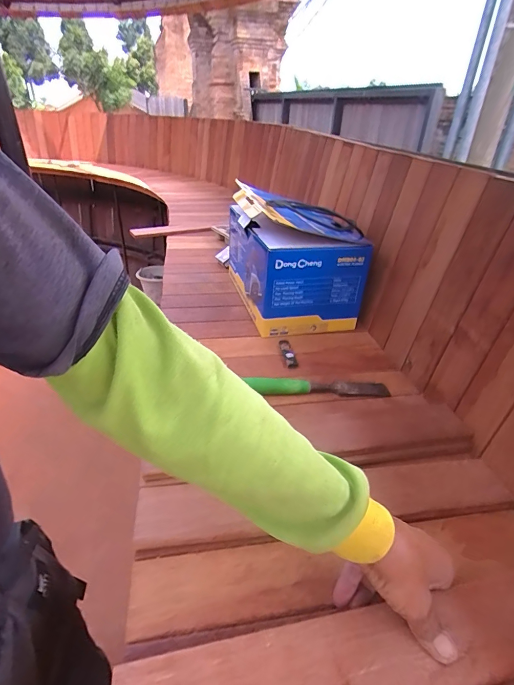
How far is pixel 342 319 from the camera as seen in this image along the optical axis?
0.736 meters

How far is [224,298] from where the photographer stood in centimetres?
89.3

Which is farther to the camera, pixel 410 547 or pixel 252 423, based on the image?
pixel 410 547

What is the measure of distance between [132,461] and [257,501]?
1219 millimetres

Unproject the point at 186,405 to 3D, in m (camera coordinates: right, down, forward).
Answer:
(-0.045, 0.040, 0.238)

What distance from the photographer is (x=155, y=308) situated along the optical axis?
0.789 feet

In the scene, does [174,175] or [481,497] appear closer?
[481,497]

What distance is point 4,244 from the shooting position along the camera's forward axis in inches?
7.06

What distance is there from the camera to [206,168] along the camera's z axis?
202.1 cm

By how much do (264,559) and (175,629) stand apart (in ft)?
0.314

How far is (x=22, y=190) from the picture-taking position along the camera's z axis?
0.206 meters

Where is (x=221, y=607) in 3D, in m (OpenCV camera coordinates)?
(-0.031, 0.234, 0.329)

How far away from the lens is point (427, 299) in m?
0.609

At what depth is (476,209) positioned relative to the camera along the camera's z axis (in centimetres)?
53.4

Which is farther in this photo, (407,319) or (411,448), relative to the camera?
(407,319)

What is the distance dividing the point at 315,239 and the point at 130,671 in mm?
596

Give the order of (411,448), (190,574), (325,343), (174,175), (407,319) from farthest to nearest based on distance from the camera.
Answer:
(174,175)
(325,343)
(407,319)
(411,448)
(190,574)

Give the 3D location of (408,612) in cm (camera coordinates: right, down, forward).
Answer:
(11.2, 19.9, 27.4)

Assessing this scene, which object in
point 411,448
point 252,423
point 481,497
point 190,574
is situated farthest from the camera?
point 411,448

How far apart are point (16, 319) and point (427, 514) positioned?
1.411 feet

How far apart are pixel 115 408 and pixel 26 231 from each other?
0.354 feet

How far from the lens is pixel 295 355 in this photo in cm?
68.5

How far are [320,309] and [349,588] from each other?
1.586 ft
